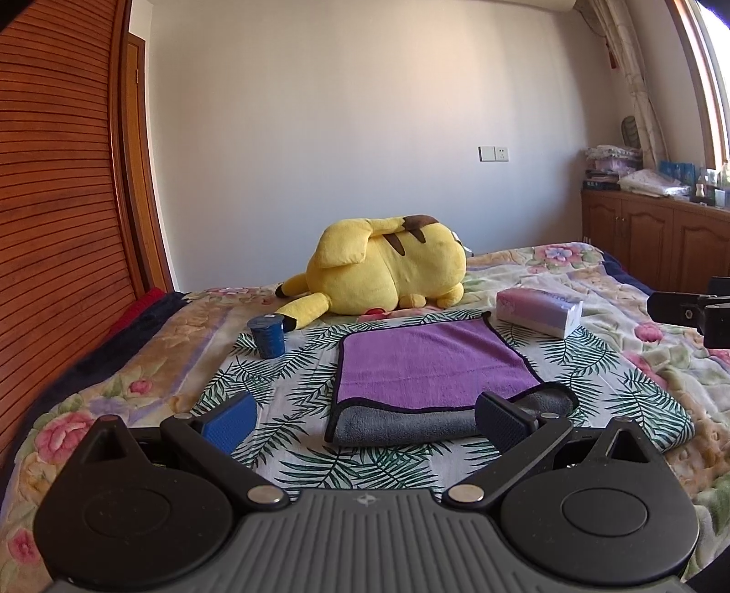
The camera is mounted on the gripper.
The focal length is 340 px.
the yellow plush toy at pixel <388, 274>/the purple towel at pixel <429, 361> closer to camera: the purple towel
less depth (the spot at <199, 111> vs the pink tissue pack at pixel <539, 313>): the pink tissue pack at pixel <539, 313>
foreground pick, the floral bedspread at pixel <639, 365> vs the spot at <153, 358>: the floral bedspread at pixel <639, 365>
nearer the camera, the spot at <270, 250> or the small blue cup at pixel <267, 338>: the small blue cup at pixel <267, 338>
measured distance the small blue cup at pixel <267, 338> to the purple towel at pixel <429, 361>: 279 mm
